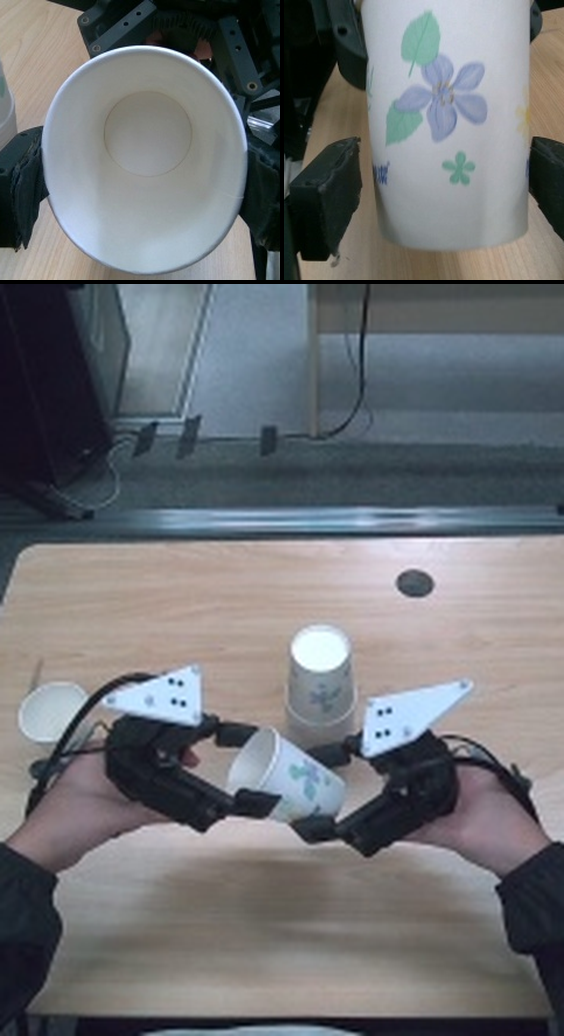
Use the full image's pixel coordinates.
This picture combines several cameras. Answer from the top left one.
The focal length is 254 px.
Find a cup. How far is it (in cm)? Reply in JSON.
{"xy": [145, 158], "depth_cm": 14.0}
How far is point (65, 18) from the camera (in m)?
0.470
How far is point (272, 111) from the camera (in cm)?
140.7
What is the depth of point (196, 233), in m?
0.087
